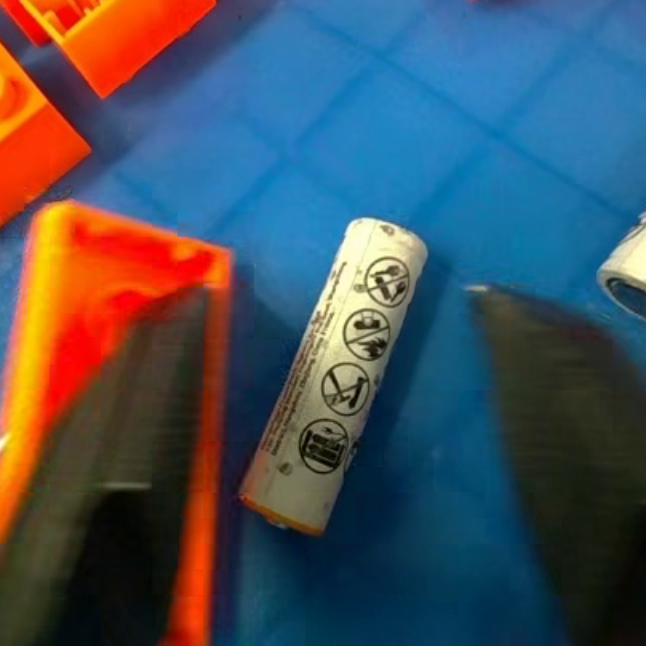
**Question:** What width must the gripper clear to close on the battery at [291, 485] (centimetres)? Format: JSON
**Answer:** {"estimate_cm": 1.4}

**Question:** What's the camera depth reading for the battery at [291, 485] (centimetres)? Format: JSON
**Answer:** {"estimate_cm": 9.6}

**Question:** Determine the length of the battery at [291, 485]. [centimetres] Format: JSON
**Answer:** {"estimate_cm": 5.0}

